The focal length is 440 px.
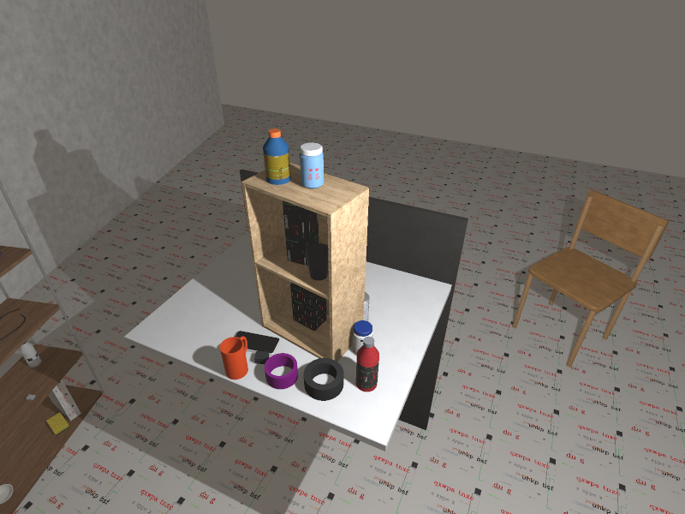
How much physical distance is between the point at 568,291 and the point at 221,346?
1920 mm

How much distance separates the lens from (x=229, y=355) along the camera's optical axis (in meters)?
1.25

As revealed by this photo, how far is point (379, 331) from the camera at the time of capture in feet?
4.82

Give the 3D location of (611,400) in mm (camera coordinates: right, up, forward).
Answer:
(1441, -768, 2365)

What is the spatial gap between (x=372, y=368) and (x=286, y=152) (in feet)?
2.05

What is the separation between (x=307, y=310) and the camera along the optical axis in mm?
1421

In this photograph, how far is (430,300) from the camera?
5.247 feet

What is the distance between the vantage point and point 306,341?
142.0 centimetres

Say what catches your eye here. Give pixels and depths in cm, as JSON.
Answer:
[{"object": "jar", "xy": [312, 165], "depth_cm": 110.2}, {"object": "cup", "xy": [318, 264], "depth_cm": 121.1}, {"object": "bottle", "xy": [276, 158], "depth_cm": 112.1}]

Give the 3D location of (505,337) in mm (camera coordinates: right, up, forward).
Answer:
(1009, -500, 2733)

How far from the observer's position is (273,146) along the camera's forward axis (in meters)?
1.11

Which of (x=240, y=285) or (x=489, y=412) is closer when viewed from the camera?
(x=240, y=285)

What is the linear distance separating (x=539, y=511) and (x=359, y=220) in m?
1.62

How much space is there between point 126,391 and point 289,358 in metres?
1.54

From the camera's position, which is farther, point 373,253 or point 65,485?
point 65,485

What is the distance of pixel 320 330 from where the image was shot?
1.46m

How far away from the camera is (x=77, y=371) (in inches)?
98.81

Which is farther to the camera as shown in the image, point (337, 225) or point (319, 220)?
point (319, 220)
